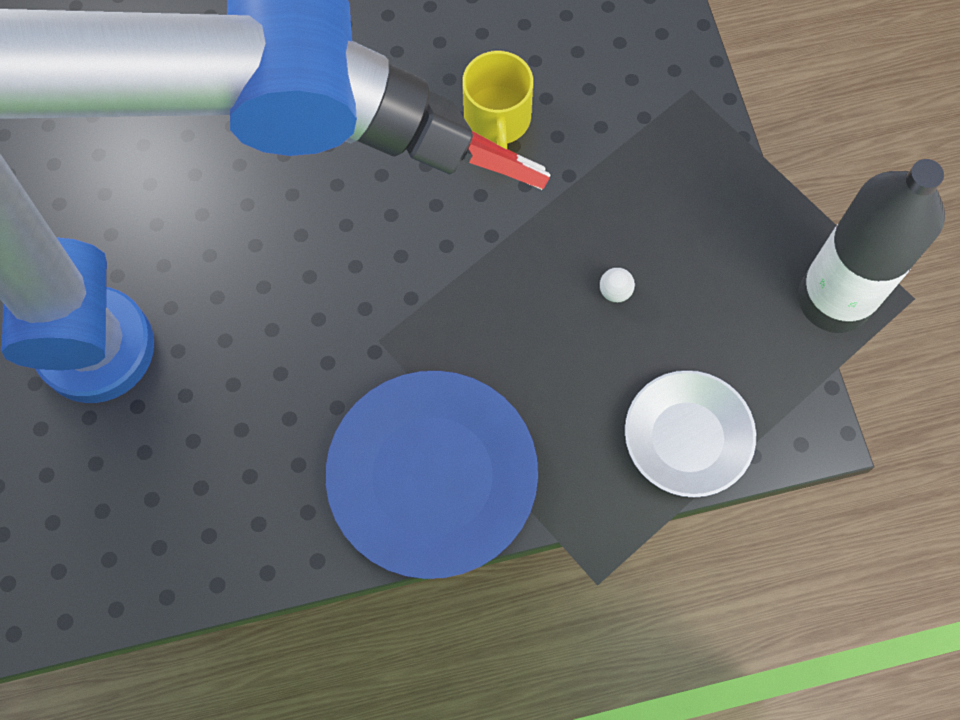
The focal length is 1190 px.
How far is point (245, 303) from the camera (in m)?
1.40
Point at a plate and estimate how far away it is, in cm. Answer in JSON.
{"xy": [690, 433], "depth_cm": 133.7}
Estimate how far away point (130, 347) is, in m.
1.34
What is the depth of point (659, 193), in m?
1.44
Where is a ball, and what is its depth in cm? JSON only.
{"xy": [617, 285], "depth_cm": 135.9}
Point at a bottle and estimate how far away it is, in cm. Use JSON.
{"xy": [873, 247], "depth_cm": 117.2}
